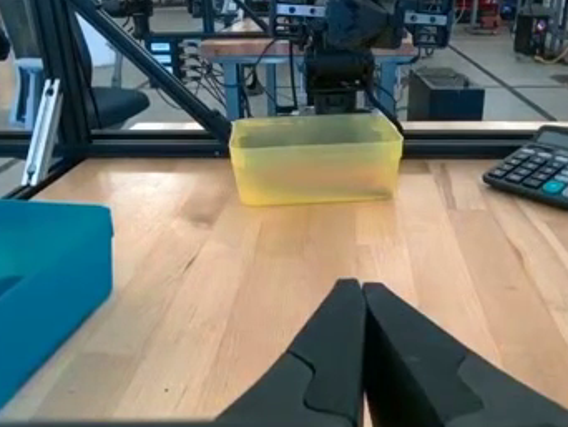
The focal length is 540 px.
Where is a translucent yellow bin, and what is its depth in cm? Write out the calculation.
Pixel: (308, 158)
Endpoints: (234, 163), (401, 154)
Apparent span = √((401 − 234)² + (163 − 154)²) = 167 px
Actual span ≈ 18.1 cm
Distance = focal length × actual span ÷ apparent span = 540 × 18.1 ÷ 167 = 58.5 cm
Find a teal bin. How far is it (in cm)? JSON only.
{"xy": [19, 251], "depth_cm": 44.1}
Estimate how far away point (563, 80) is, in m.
4.799
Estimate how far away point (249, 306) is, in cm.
41.3
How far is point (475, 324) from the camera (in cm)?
39.4
